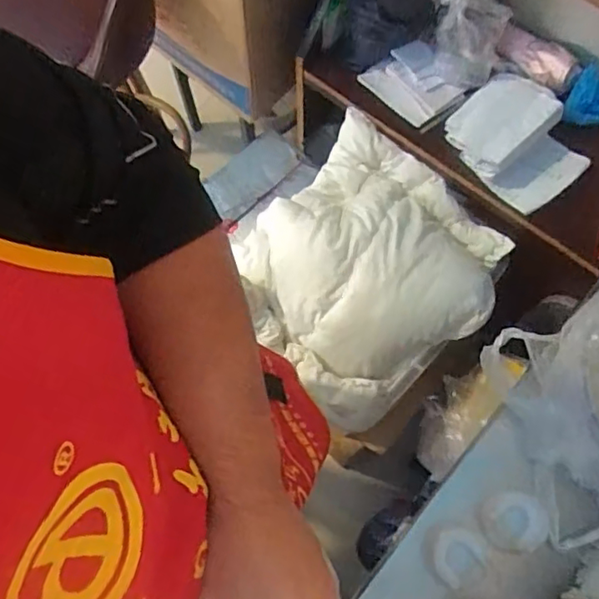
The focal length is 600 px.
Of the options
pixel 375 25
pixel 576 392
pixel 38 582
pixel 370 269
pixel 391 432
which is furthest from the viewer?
pixel 391 432

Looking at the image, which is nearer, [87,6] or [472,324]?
[472,324]

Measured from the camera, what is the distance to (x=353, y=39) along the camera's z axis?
1086 mm

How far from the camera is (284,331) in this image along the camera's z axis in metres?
1.014

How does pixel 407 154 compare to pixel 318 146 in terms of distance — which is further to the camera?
pixel 318 146

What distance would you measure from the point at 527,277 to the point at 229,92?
2.394 ft

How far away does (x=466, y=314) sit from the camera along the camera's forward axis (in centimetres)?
97.4

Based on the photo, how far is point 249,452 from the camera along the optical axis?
393 mm

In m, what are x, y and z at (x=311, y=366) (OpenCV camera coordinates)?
(0.020, 0.111, 0.997)

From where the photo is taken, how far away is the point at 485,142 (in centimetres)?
99.9

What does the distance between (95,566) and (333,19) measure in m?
1.007

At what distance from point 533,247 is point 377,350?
32.7 centimetres

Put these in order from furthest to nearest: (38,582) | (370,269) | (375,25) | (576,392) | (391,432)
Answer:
(391,432) > (375,25) > (370,269) > (576,392) > (38,582)

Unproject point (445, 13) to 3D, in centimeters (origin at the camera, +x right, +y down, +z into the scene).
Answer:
(24.0, -46.9, 98.8)

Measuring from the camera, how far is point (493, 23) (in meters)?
0.980

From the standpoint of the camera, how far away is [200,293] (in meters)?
0.419

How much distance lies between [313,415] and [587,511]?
0.329m

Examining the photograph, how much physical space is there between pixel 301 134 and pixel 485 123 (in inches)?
18.11

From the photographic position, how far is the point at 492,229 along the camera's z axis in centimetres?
104.5

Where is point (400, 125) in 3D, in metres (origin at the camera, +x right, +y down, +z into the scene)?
(0.181, -0.314, 1.086)

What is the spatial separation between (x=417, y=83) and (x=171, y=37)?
0.542m

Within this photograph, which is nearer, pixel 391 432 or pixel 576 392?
pixel 576 392

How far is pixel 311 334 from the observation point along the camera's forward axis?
3.268ft
